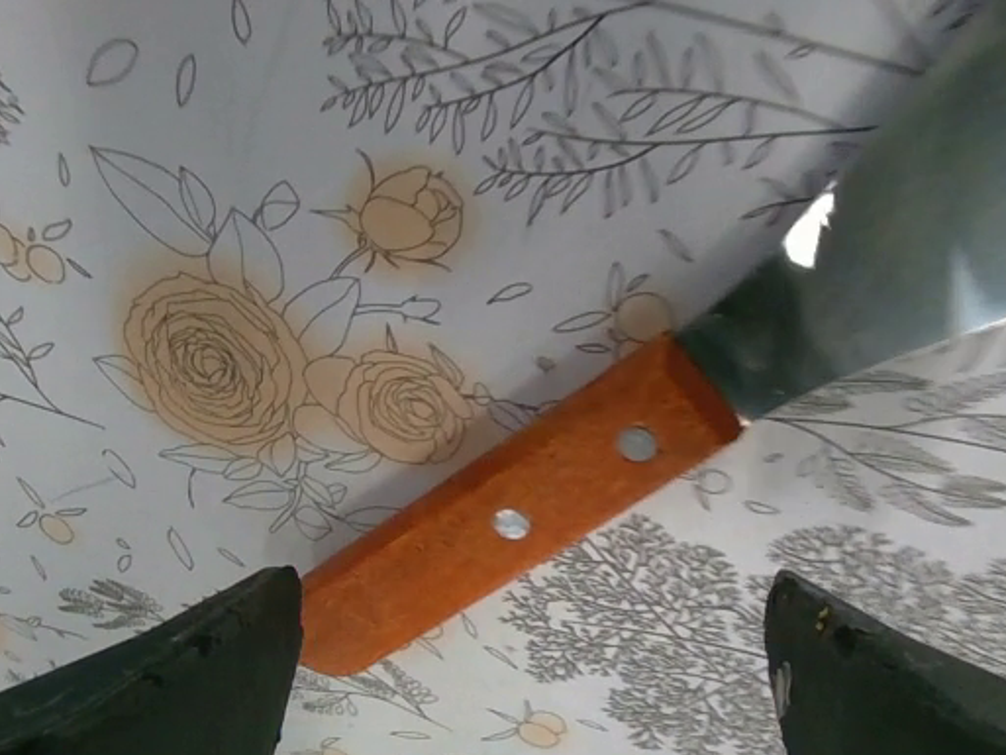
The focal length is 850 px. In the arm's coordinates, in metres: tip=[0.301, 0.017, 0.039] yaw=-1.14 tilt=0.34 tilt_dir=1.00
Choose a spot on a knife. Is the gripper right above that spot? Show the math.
Knife: pixel (546, 491)
Where the gripper would land: (541, 533)
Gap right in the image ≈ 0.001 m
Gap up in the image ≈ 0.010 m
Image right, in the arm's axes = (cos(yaw), sin(yaw)) = (cos(-1.14), sin(-1.14)) = (0.418, -0.909)
Image up, in the arm's axes = (-sin(yaw), cos(yaw)) = (0.909, 0.418)
Move = gap right · image right + gap up · image up = 0.001 · (0.418, -0.909) + 0.010 · (0.909, 0.418) = (0.010, 0.003) m
New position = tip + move = (0.301, 0.017) + (0.010, 0.003) = (0.311, 0.020) m
Distance to move = √(0.010² + 0.003²) = 0.010 m
Lined up (within 0.02 m)? 0.010 < 0.02, so yes
